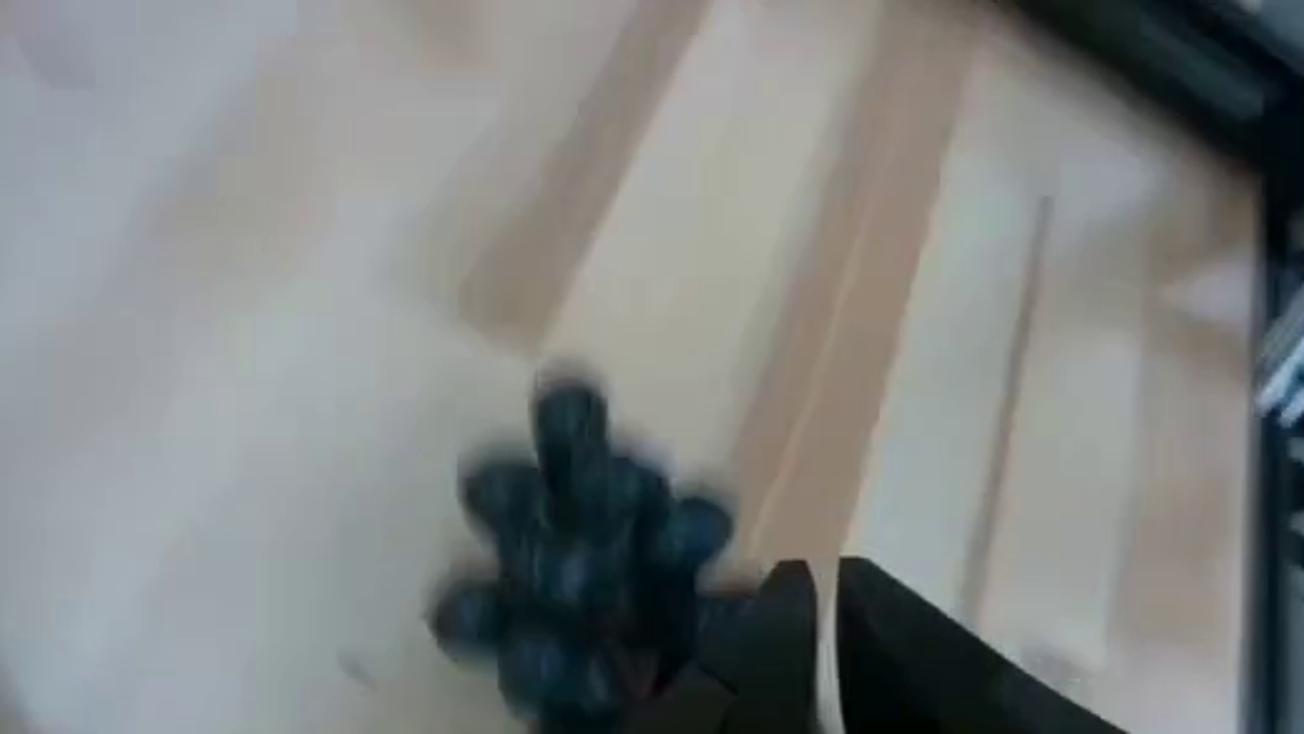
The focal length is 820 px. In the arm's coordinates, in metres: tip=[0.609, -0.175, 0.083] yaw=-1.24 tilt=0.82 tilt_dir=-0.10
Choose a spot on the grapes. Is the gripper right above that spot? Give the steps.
Grapes: at (564, 561)
Going straight down, the gripper lands at: (648, 666)
Error right in the image ≈ -0.026 m
Error up in the image ≈ 0.013 m
Image right, in the arm's axes = (cos(yaw), sin(yaw)) = (cos(-1.24), sin(-1.24)) = (0.325, -0.946)
Image up, in the arm's axes = (-sin(yaw), cos(yaw)) = (0.946, 0.325)
Move = error right × image right + error up × image up = -0.026 × (0.325, -0.946) + 0.013 × (0.946, 0.325) = (0.004, 0.029) m
Target = tip + move = (0.609, -0.175) + (0.004, 0.029) = (0.613, -0.146) m
Length of the move = √(0.004² + 0.029²) = 0.029 m
Lined up (within 0.02 m)? 0.029 ≥ 0.02, so no
